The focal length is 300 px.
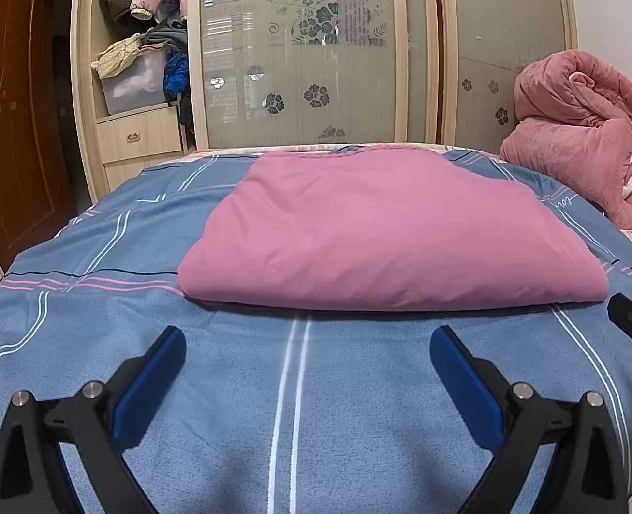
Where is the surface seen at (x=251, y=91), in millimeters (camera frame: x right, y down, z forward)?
(-236, -607, 950)

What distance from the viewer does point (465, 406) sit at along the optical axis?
0.076 m

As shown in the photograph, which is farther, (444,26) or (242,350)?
(444,26)

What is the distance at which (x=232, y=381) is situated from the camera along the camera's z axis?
0.726 feet

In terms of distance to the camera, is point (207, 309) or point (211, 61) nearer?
point (207, 309)

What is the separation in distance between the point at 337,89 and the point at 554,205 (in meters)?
0.828

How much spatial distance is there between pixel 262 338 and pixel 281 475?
13.5 centimetres

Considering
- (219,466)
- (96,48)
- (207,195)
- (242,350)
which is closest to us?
(219,466)

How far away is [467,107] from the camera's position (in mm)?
1014

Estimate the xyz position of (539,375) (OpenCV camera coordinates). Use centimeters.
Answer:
(21.1, 11.5, 20.4)

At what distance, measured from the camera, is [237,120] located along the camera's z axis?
3.300 feet

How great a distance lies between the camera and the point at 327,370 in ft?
0.773

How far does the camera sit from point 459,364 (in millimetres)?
84

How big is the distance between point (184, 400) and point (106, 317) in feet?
0.415

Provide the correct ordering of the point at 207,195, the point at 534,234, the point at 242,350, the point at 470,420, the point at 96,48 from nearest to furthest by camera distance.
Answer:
the point at 470,420 < the point at 242,350 < the point at 534,234 < the point at 207,195 < the point at 96,48

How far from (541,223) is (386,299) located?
9.07 inches

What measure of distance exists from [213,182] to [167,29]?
0.864 metres

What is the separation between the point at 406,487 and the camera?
143mm

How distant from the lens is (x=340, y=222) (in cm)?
30.3

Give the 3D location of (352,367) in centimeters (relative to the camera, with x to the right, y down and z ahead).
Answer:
(3.1, 9.3, 23.8)

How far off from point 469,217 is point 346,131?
0.881 metres

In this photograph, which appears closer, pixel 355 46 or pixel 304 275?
pixel 304 275

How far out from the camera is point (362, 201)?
0.333 meters
